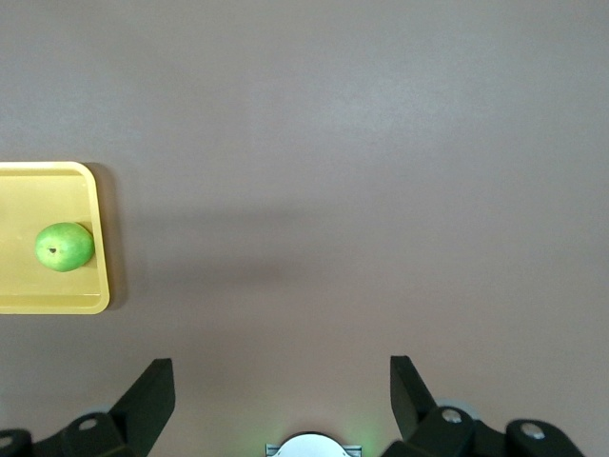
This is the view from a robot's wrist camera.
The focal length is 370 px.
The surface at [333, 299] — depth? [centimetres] 64.1 centimetres
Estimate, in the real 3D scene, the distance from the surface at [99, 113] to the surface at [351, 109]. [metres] 0.410 metres
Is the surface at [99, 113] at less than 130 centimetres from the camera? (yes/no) yes
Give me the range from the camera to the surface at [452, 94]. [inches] 22.2 inches
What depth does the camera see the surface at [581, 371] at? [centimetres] 64.4 centimetres
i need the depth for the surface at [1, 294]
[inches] 26.4 inches
